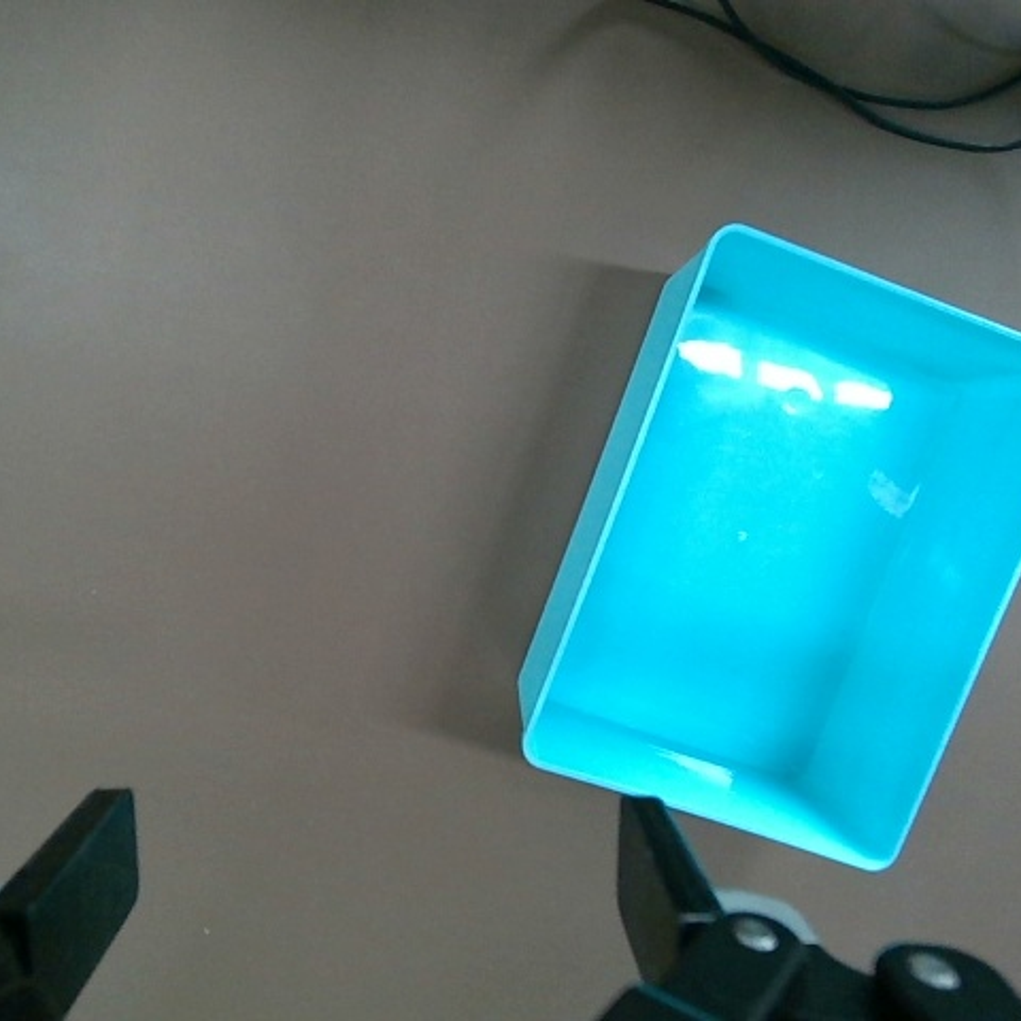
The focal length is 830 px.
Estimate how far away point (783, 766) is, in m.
0.58
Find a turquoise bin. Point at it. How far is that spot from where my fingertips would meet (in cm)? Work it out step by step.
Where the fingertips would meet: pixel (384, 813), depth ≈ 16.4 cm
Turquoise bin: pixel (839, 452), depth ≈ 55.7 cm
Forward = object depth − fingertip depth = 55.7 − 16.4 = 39.3 cm
Right of the fingertips ≈ 28.3 cm
Down from the fingertips ≈ -10.2 cm
Total distance = √(forward² + right² + down²) = √(39.3² + 28.3² + (-10.2)²) = 49.5 cm
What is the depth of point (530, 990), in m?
0.60
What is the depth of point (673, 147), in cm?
52.7
